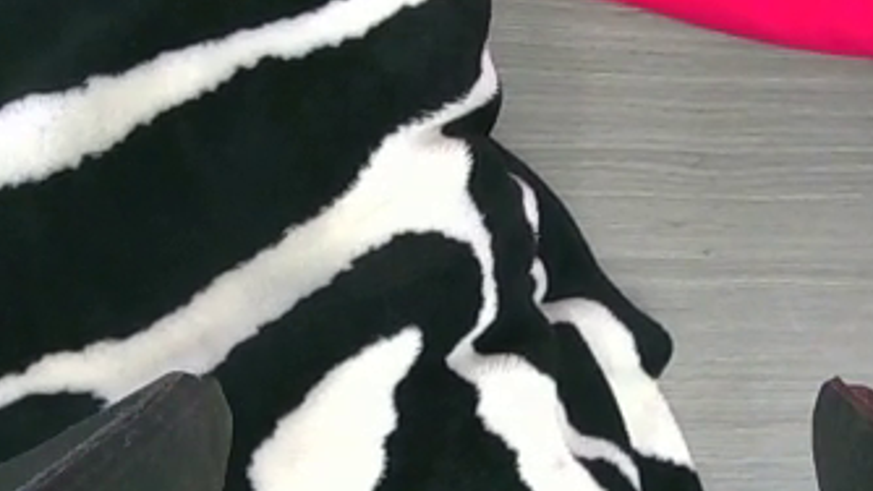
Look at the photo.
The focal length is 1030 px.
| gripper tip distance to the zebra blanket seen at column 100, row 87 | 15.3 cm |
